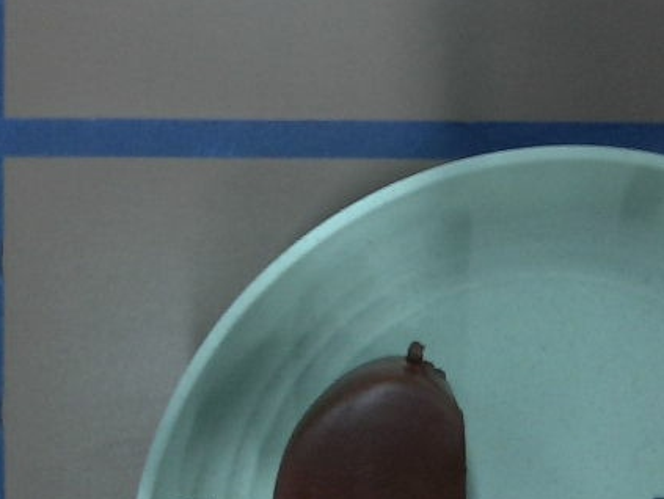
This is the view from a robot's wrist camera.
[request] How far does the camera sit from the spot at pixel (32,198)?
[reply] It's 18.9cm away.
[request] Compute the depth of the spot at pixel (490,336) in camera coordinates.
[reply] I'd estimate 18.2cm.
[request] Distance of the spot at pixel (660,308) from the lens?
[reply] Somewhere near 18.1cm.
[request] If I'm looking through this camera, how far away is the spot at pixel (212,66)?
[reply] The spot at pixel (212,66) sits about 18.7cm away.
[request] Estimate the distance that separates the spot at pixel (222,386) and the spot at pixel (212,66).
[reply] Somewhere around 8.0cm.
